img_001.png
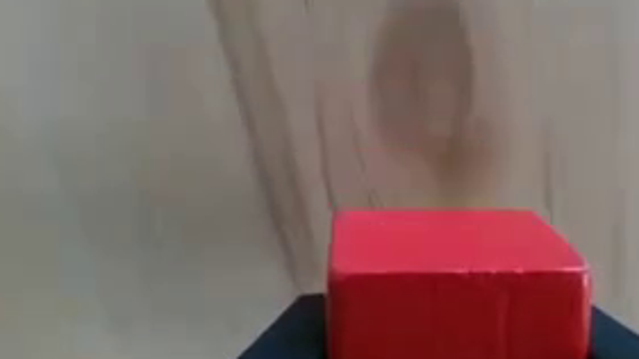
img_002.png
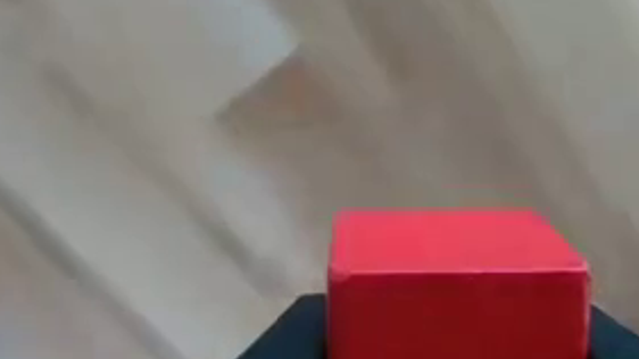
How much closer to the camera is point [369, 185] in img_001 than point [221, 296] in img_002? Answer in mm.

101 mm

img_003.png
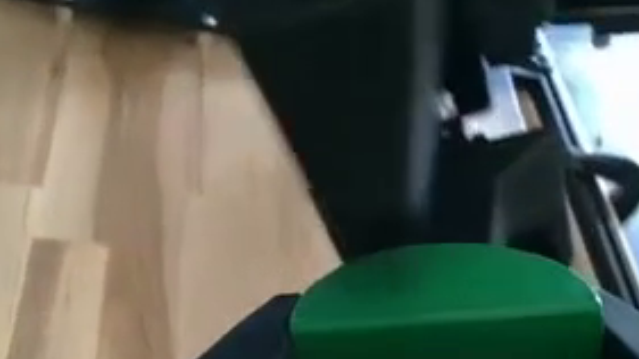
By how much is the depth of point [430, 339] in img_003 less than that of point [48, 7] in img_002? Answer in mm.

116 mm

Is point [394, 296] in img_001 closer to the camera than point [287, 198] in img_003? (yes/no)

yes

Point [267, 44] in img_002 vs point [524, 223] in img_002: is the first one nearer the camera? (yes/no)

no

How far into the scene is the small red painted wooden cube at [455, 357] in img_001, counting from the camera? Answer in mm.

80 mm

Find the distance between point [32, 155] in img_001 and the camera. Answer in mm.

120 mm

